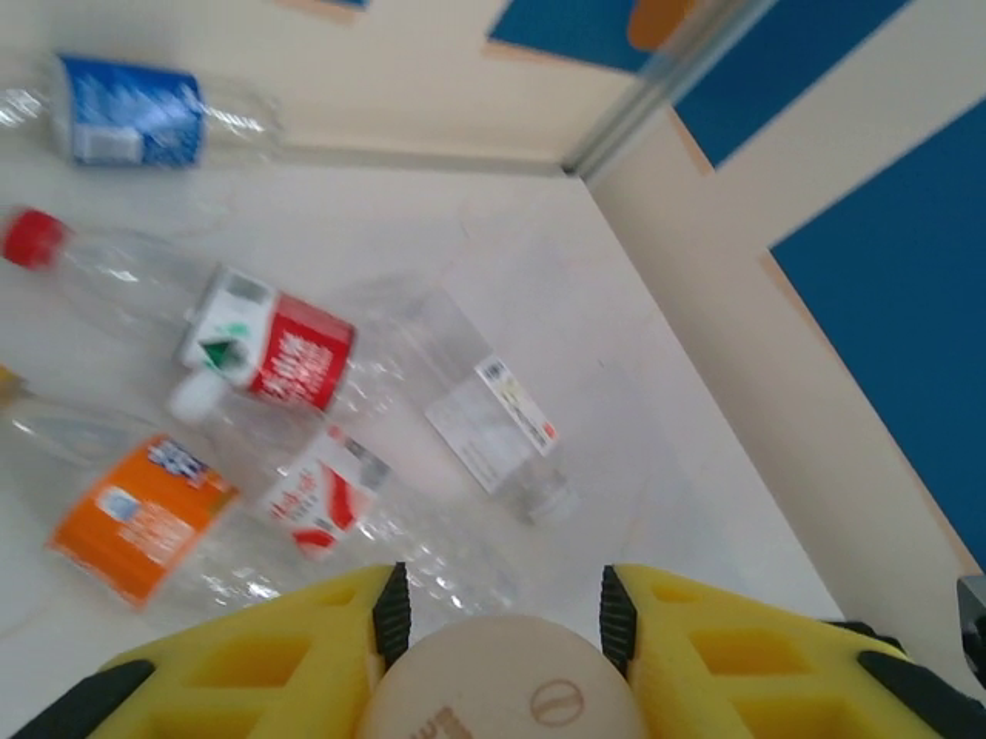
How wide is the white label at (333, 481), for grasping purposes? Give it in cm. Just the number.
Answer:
5.9
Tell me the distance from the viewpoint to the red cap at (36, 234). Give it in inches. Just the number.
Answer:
12.6
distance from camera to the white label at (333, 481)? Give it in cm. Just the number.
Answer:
33.1
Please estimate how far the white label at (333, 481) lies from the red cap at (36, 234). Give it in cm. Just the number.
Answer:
20.6
